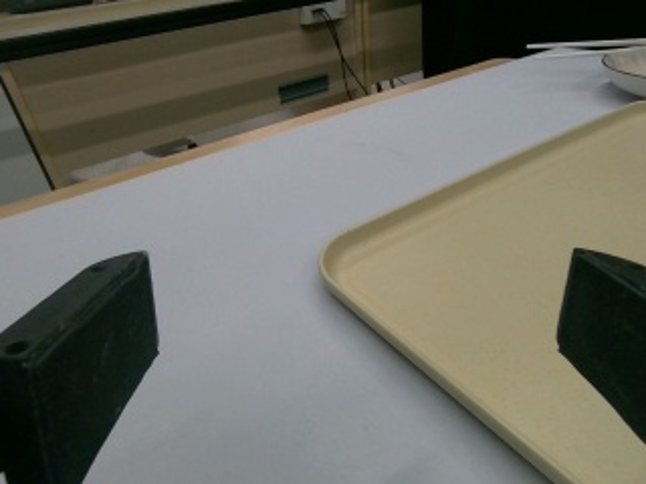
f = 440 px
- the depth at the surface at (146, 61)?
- 123.9 cm.
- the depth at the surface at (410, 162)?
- 36.9 cm.
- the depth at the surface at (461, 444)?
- 15.8 cm.
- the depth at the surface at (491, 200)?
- 29.8 cm.
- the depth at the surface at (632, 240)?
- 24.5 cm.
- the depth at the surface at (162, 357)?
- 20.8 cm.
